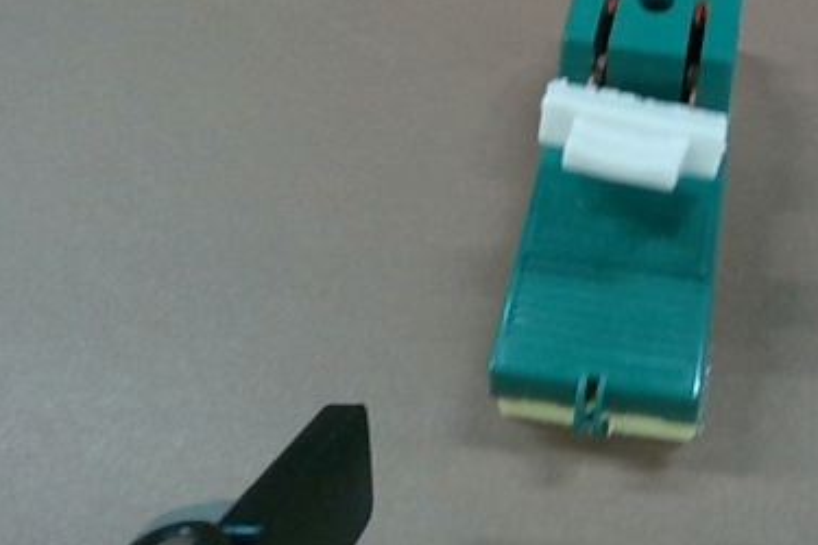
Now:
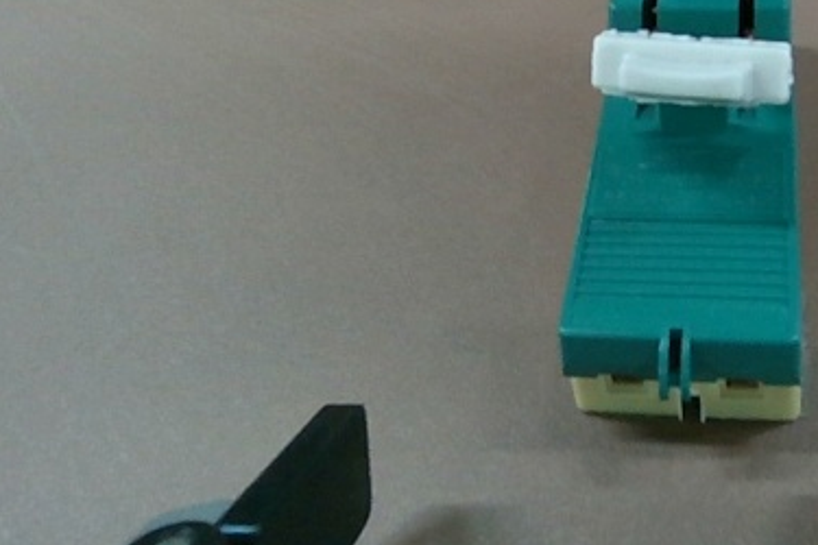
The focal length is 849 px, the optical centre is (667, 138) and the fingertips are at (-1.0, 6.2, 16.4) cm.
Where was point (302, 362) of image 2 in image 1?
[252, 343]
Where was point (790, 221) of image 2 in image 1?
[707, 276]
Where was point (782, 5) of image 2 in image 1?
[727, 58]
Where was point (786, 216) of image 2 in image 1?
[703, 272]
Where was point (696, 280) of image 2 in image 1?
[616, 328]
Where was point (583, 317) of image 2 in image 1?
[513, 353]
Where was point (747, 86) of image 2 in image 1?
[680, 171]
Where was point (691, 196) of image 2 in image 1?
[620, 240]
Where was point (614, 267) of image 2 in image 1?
[544, 307]
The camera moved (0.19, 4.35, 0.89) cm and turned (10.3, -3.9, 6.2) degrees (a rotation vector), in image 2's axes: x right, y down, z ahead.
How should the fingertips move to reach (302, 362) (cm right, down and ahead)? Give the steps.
Same point in image 1: (252, 343)
Lens distortion: small
Corrected for the turn = (252, 343) rotated by (-10.3, 3.9, -6.2) degrees = (330, 548)
Parallax in y = 548 - 362 = 186 px
Pixels from centre = 548 - 138 = 410 px
Depth = (focal length * move down - pixels from centre * move ahead) / parallax = (849 * 4.35 - 410 * 0.89) / 186 = (3693.15 - 364.9) / 186 = 3328.25 / 186 = 17.9 cm
Right of the camera = (x - centre x) * depth / focal length = (302 - 667) * 17.9 / 849 = -7.7 cm
Down from the camera = (y - centre y) * depth / focal length = (362 - 138) * 17.9 / 849 = 4.7 cm
Offset = (right, down, depth) - fingertips = (-7.7, 4.7, 17.9) - (-1.0, 6.2, 16.4) = (-6.7, -1.5, 1.5) cm
Between the fingers? no
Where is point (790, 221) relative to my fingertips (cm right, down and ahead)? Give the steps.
Same point in image 1: (707, 276)
Lens distortion: small
Corrected for the turn = (707, 276) rotated by (-10.3, 3.9, -6.2) degrees = (793, 432)
Parallax in y = 432 - 221 = 211 px
Pixels from centre = 432 - 138 = 294 px
Depth = (focal length * move down - pixels from centre * move ahead) / parallax = (849 * 4.35 - 294 * 0.89) / 211 = (3693.15 - 261.66) / 211 = 3431.49 / 211 = 16.3 cm
Right of the camera = (x - centre x) * depth / focal length = (790 - 667) * 16.3 / 849 = 2.4 cm
Down from the camera = (y - centre y) * depth / focal length = (221 - 138) * 16.3 / 849 = 1.6 cm
Offset = (right, down, depth) - fingertips = (2.4, 1.6, 16.3) - (-1.0, 6.2, 16.4) = (3.4, -4.6, -0.1) cm
Between the fingers? no
